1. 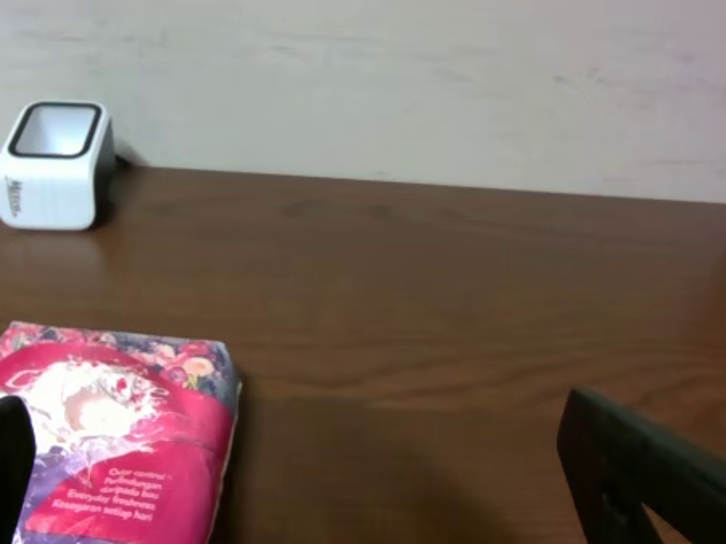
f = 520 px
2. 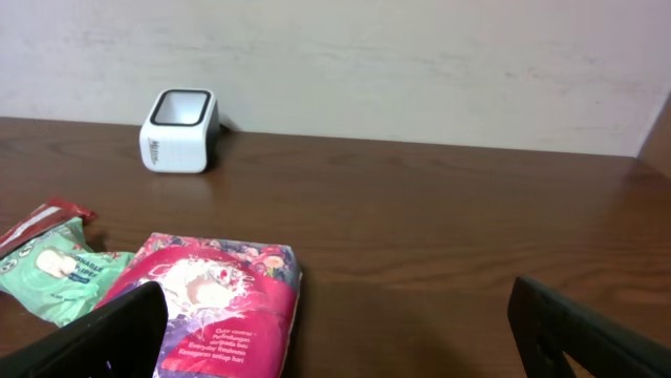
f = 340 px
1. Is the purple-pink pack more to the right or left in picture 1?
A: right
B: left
B: left
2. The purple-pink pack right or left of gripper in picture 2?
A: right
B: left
B: left
